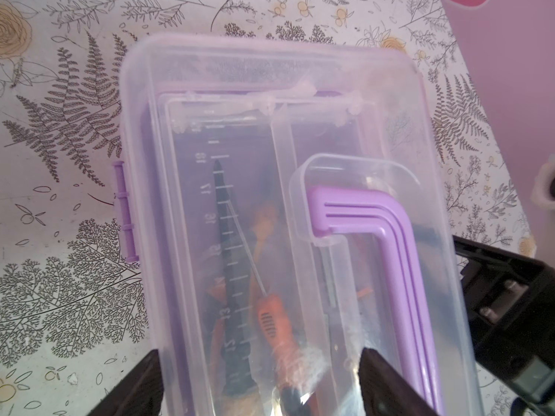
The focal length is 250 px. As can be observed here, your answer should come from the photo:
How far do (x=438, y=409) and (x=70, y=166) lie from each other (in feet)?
0.846

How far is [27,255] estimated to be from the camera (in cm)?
16.1

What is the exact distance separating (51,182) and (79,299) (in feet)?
0.265

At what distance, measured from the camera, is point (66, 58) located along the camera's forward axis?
0.184 metres

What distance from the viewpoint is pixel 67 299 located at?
166 millimetres

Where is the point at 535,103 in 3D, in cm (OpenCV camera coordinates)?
(35.4, -13.3, 37.2)

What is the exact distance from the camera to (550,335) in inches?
5.62

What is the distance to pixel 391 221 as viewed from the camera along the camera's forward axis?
0.106 meters

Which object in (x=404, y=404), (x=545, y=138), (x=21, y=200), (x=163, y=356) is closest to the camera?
(x=404, y=404)

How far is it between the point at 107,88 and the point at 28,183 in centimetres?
8.6

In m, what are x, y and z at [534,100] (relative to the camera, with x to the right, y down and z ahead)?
(0.352, -0.137, 0.372)

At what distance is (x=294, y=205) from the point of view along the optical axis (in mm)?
101

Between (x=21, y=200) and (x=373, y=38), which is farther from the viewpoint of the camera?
(x=373, y=38)

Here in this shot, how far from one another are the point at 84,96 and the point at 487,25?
51.0cm

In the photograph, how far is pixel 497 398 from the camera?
1.025 ft

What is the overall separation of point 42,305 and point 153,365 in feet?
0.474

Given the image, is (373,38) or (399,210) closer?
(399,210)

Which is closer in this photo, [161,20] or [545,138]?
[161,20]

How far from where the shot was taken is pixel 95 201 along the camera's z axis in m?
0.180

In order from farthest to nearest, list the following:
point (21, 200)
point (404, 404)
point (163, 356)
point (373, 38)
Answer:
point (373, 38)
point (21, 200)
point (163, 356)
point (404, 404)

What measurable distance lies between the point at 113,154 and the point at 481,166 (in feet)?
1.400

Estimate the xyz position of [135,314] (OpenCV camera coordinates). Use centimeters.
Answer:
(-10.7, 7.5, 18.0)

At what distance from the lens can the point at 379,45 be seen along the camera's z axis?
1.005ft
